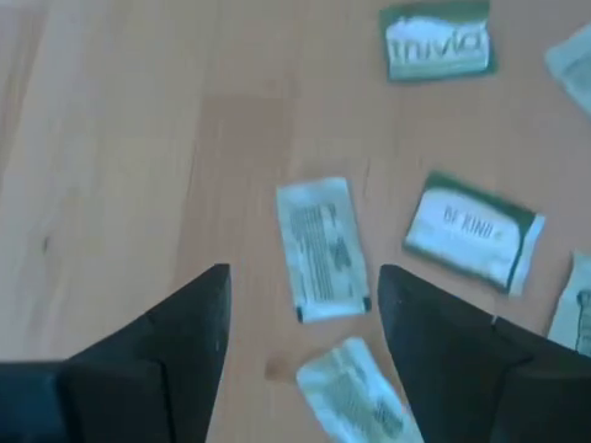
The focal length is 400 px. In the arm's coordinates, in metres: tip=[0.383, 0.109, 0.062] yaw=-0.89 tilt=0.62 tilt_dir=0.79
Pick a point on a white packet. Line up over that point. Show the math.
White packet: pixel (324, 250)
Where the gripper would land: (298, 301)
Gap right in the picture ≈ 0.011 m
Gap up in the picture ≈ 0.022 m
Picture right, in the arm's axes = (cos(yaw), sin(yaw)) = (cos(-0.89), sin(-0.89)) = (0.629, -0.777)
Picture up, in the arm's axes = (-sin(yaw), cos(yaw)) = (0.777, 0.629)
Move = gap right × picture right + gap up × picture up = 0.011 × (0.629, -0.777) + 0.022 × (0.777, 0.629) = (0.024, 0.005) m
Goal = tip + move = (0.383, 0.109) + (0.024, 0.005) = (0.407, 0.114) m
Distance to move = √(0.024² + 0.005²) = 0.025 m
Already lined up (within 0.02 m)? 0.025 ≥ 0.02, so no
